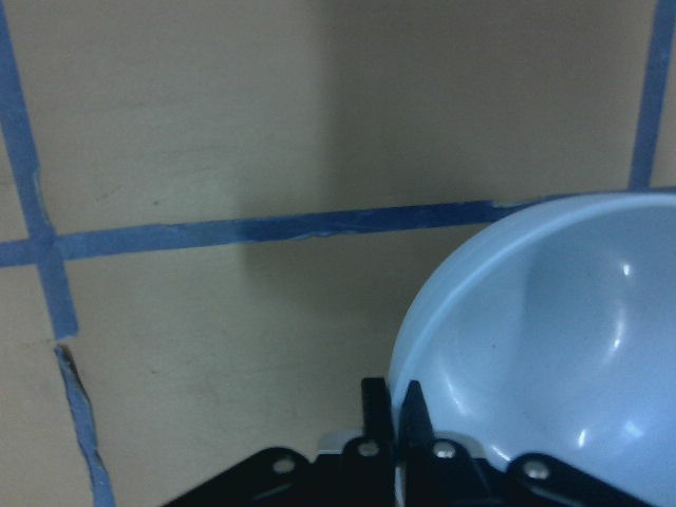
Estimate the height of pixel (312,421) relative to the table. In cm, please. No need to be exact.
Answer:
0 centimeters
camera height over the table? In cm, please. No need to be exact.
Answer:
19 centimeters
